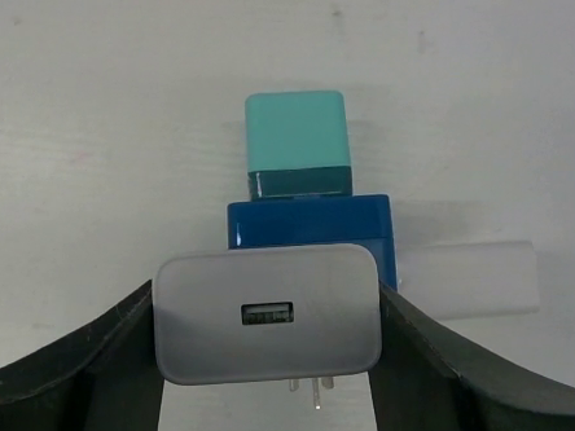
Question: Measured from the camera, what are the coordinates of the grey USB charger plug along x right, y down, z forward? Please use cm.
Answer: (-0.1, 2.3, 12.1)

Question: How many cm is the flat white strip from the camera along each axis? The axes are x right, y down, z forward; give signed x, y, z.
Answer: (8.3, 2.0, 20.3)

